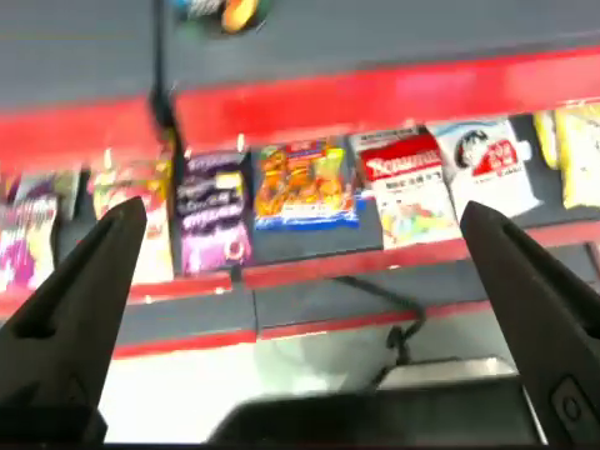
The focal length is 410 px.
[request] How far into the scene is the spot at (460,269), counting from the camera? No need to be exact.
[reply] Looks like 106 centimetres.
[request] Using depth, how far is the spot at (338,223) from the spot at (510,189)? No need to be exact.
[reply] Approximately 28 centimetres.
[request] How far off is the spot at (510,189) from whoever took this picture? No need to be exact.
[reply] That's 67 centimetres.
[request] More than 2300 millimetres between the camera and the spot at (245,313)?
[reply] No.
